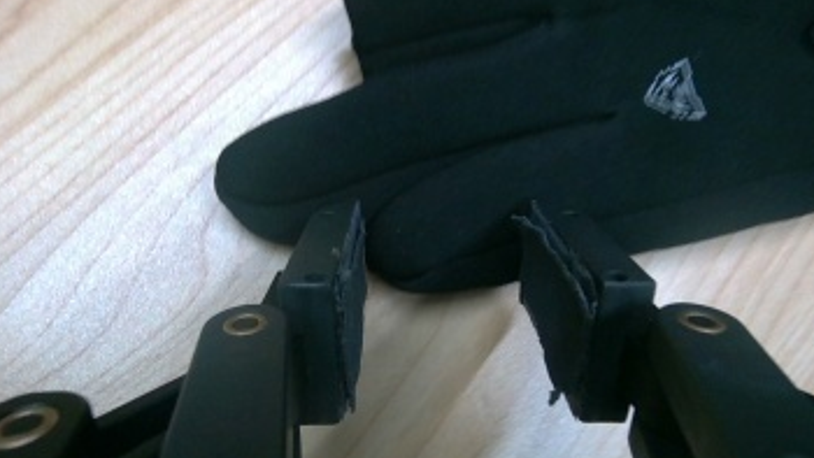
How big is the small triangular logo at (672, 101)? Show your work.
Real size ≈ 1.3 cm
Opposite edges: (662, 69), (679, 120)
Size in the image = √((679 - 662)² + (120 - 69)²) = 54 px
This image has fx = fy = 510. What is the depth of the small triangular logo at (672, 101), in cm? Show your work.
Distance = focal length × real size / size in the image = 510 × 1.3 / 54 = 12.3 cm
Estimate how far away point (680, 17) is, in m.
0.121
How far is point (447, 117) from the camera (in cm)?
10.9
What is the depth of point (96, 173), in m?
0.110
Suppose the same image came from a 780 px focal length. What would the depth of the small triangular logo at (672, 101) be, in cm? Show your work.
Distance = focal length × real size / size in the image = 780 × 1.3 / 54 = 18.8 cm
